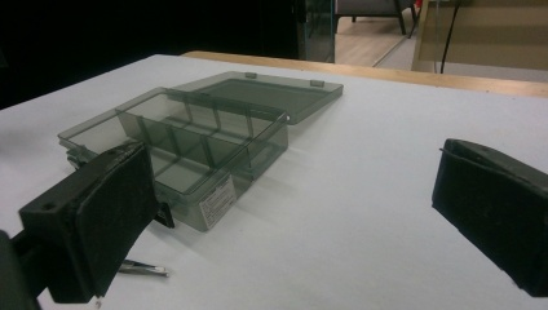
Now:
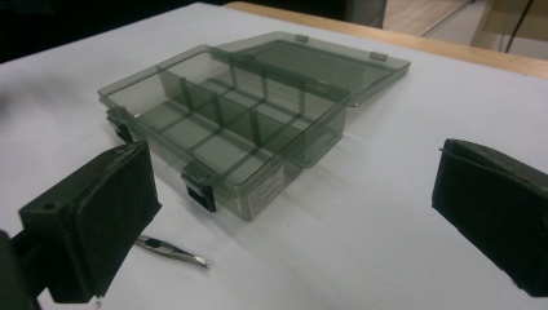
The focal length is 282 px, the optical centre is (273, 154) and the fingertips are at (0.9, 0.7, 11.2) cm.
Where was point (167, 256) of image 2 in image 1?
[126, 272]
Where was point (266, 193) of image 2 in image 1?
[218, 203]
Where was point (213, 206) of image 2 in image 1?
[171, 222]
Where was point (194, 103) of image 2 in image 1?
[153, 139]
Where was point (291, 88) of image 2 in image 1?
[239, 115]
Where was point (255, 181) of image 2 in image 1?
[204, 191]
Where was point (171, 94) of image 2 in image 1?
[131, 134]
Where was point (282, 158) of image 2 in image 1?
[228, 170]
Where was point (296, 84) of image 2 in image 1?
[242, 111]
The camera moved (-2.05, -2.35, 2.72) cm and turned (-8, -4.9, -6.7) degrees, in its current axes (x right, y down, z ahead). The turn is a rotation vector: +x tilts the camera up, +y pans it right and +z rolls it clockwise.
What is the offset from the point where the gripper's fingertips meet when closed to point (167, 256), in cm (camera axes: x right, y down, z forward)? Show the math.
In image 1: (126, 272)
Lens distortion: small
With the camera's turn undone = (126, 272) rotated by (8, 4.9, 6.7) degrees = (151, 210)
Disparity in y = 210 − 256 = -46 px
Pixels from centre = 210 − 154 = 56 px
Depth = (focal length × move down − pixels from centre × move ahead) ÷ disparity = (282 × (-2.35) − 56 × 2.72) ÷ (-46) = (-662.7 − 152.32) ÷ (-46) = -815.02 ÷ (-46) = 17.7 cm
Right of the camera = (x − centre x) × depth ÷ focal length = (167 − 273) × 17.7 ÷ 282 = -6.7 cm
Down from the camera = (y − centre y) × depth ÷ focal length = (256 − 154) × 17.7 ÷ 282 = 6.4 cm
From the fingertips = (right, down, depth) − fingertips = (-6.7, 6.4, 17.7) − (0.9, 0.7, 11.2) = (-7.6, 5.7, 6.5) cm
Is that point where the fingertips would close? no
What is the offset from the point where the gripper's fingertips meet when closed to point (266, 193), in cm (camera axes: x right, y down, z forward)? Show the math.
In image 1: (218, 203)
Lens distortion: small
With the camera's turn undone = (218, 203) rotated by (8, 4.9, 6.7) degrees = (240, 158)
Disparity in y = 158 − 193 = -35 px
Pixels from centre = 158 − 154 = 4 px
Depth = (focal length × move down − pixels from centre × move ahead) ÷ disparity = (282 × (-2.35) − 4 × 2.72) ÷ (-35) = (-662.7 − 10.88) ÷ (-35) = -673.58 ÷ (-35) = 19.2 cm
Right of the camera = (x − centre x) × depth ÷ focal length = (266 − 273) × 19.2 ÷ 282 = -0.5 cm
Down from the camera = (y − centre y) × depth ÷ focal length = (193 − 154) × 19.2 ÷ 282 = 2.7 cm
From the fingertips = (right, down, depth) − fingertips = (-0.5, 2.7, 19.2) − (0.9, 0.7, 11.2) = (-1.4, 2.0, 8.0) cm
Is that point where the fingertips would close? no
